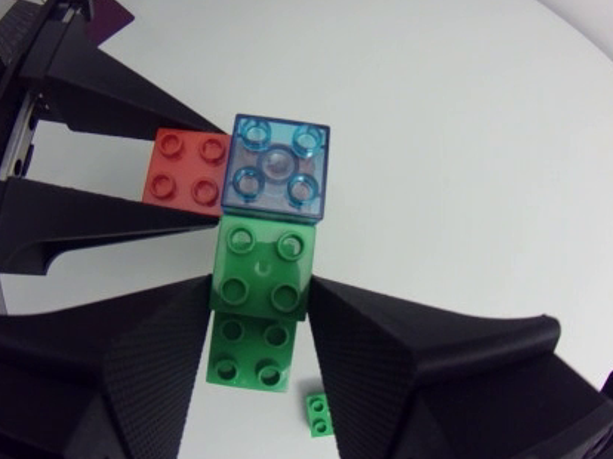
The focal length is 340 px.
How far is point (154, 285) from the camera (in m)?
0.274
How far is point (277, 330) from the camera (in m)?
0.105
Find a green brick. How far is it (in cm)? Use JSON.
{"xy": [258, 293], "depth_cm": 9.9}
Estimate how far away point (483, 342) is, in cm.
3.7
